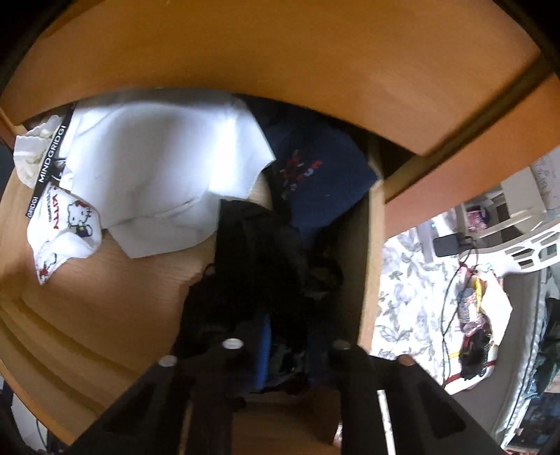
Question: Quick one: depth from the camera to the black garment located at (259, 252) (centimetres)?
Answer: About 11.5 cm.

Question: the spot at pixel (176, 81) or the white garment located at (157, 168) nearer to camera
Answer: The spot at pixel (176, 81).

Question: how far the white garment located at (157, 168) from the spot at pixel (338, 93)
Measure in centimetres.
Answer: About 12.2 cm.

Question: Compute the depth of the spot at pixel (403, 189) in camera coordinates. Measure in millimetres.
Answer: About 113 mm.

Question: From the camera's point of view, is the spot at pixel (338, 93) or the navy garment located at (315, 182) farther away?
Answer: The navy garment located at (315, 182).

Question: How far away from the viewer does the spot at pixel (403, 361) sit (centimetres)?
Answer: About 6.5 cm.

